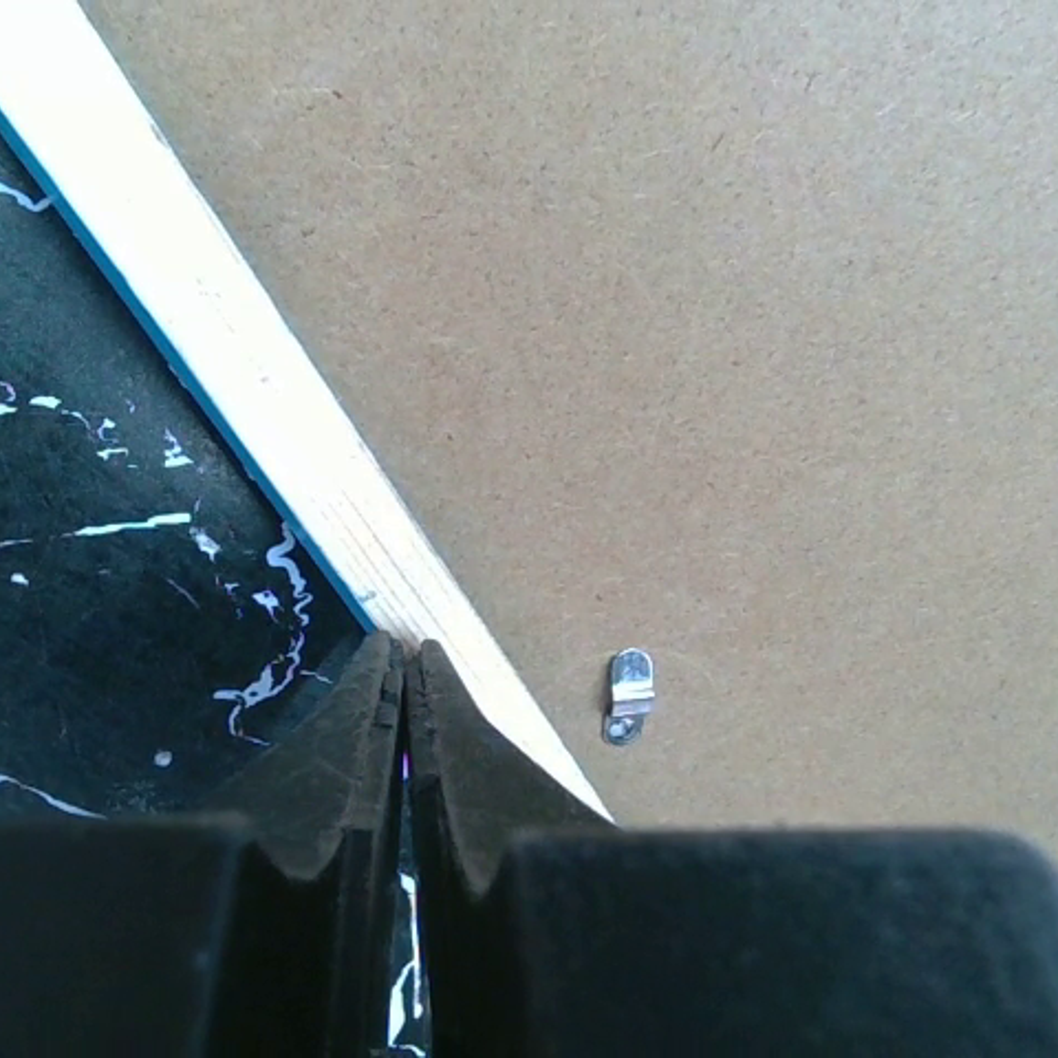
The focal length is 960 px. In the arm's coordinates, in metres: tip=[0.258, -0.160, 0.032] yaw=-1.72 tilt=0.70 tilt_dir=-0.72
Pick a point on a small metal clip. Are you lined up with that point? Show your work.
Small metal clip: at (631, 666)
Spot straight below the gripper: (379, 630)
Error right in the image ≈ 0.055 m
Error up in the image ≈ -0.019 m
Image right, in the arm's axes = (cos(yaw), sin(yaw)) = (cos(-1.72), sin(-1.72)) = (-0.149, -0.989)
Image up, in the arm's axes = (-sin(yaw), cos(yaw)) = (0.989, -0.149)
Move = error right · image right + error up · image up = 0.055 · (-0.149, -0.989) + (-0.019) · (0.989, -0.149) = (-0.027, -0.052) m
Goal = tip + move = (0.258, -0.160) + (-0.027, -0.052) = (0.231, -0.212) m
Distance to move = √((-0.027)² + (-0.052)²) = 0.059 m
Lined up (within 0.02 m)? 0.059 ≥ 0.02, so no
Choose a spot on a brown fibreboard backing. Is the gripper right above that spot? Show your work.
Brown fibreboard backing: at (827, 309)
Spot straight below the gripper: (379, 630)
Error right in the image ≈ 0.085 m
Error up in the image ≈ 0.050 m
Image right, in the arm's axes = (cos(yaw), sin(yaw)) = (cos(-1.72), sin(-1.72)) = (-0.149, -0.989)
Image up, in the arm's axes = (-sin(yaw), cos(yaw)) = (0.989, -0.149)
Move = error right · image right + error up · image up = 0.085 · (-0.149, -0.989) + 0.050 · (0.989, -0.149) = (0.037, -0.092) m
Goal = tip + move = (0.258, -0.160) + (0.037, -0.092) = (0.295, -0.252) m
Distance to move = √(0.037² + (-0.092)²) = 0.099 m
Lined up (within 0.02 m)? 0.099 ≥ 0.02, so no
